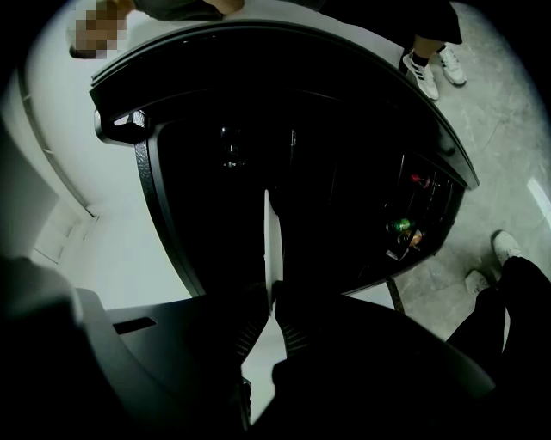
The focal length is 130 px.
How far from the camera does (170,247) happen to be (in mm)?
148

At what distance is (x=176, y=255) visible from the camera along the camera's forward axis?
155 millimetres

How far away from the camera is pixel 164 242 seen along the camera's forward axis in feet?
0.464

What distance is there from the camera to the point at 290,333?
0.080 meters

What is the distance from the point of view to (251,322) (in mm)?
79
